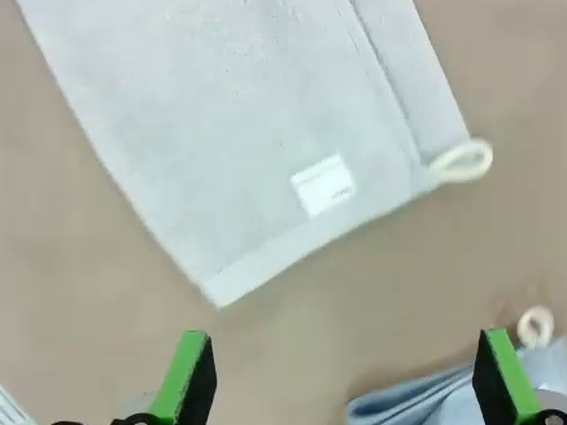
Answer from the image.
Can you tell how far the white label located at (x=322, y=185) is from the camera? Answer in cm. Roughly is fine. 27 centimeters
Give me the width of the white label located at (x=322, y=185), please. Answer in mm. 33 millimeters
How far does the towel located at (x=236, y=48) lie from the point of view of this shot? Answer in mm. 237 millimeters
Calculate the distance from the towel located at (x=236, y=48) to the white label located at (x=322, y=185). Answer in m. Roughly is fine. 0.09 meters
